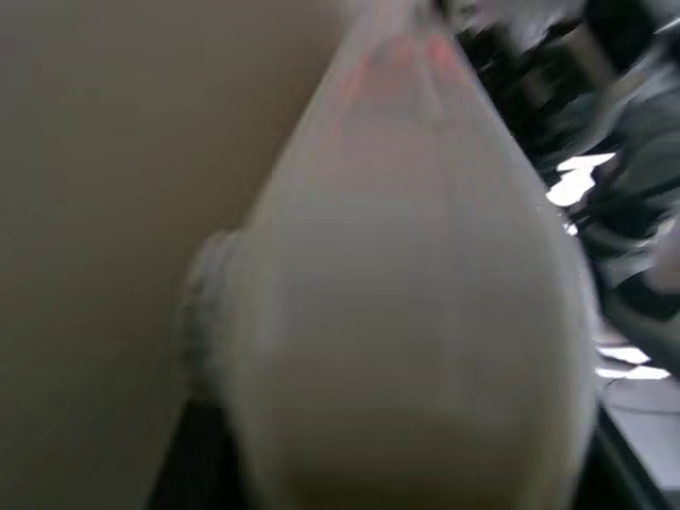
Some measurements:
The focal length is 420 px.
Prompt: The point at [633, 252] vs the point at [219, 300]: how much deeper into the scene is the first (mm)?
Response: Approx. 251mm

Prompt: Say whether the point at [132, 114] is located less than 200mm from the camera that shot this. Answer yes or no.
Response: Yes

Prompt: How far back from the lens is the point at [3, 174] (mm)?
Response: Approx. 104mm

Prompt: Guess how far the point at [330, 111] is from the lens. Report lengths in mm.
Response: Approx. 86mm

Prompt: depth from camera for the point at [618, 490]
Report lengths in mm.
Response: Approx. 62mm

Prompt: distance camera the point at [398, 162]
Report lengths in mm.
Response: Approx. 76mm

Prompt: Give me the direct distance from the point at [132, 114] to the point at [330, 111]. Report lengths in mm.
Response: Approx. 67mm

